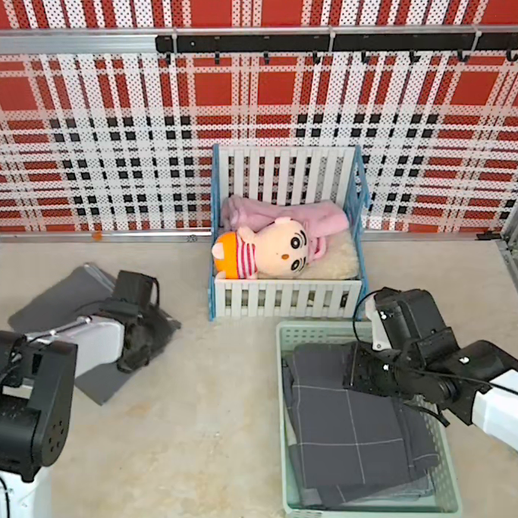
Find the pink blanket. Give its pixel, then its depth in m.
(237, 213), 1.077 m
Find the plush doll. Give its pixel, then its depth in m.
(283, 247), 1.016 m
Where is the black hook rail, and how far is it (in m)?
(315, 44), 0.901 m
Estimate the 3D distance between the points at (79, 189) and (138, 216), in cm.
14.3
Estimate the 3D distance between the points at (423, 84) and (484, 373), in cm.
64.8
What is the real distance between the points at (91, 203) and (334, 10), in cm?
64.2
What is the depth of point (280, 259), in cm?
100.4
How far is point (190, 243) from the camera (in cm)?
125.4
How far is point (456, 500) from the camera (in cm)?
79.0
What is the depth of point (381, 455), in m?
0.847
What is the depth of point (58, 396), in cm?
55.4
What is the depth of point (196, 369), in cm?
103.2
